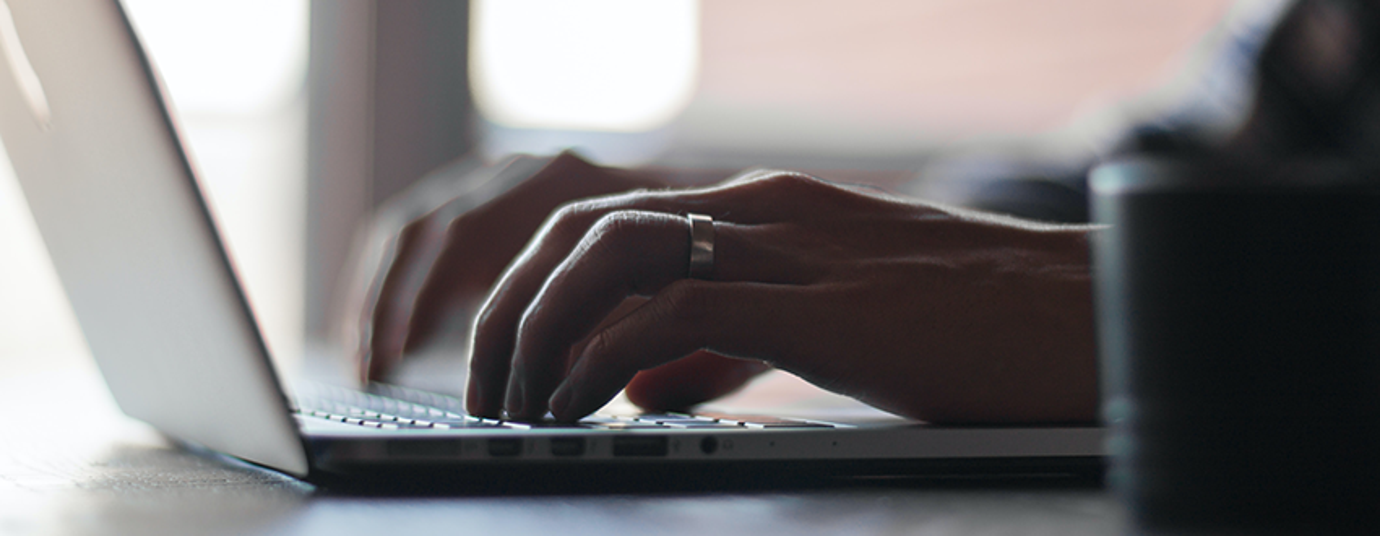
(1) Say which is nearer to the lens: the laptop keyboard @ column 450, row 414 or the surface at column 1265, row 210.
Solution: the surface at column 1265, row 210
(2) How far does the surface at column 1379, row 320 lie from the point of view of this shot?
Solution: approx. 0.141m
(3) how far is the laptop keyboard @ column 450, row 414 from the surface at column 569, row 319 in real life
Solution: approx. 0.037m
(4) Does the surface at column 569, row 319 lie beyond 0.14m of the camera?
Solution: yes
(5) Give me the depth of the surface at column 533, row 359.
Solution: approx. 0.247m
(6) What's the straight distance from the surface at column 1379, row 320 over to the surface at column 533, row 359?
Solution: approx. 0.156m
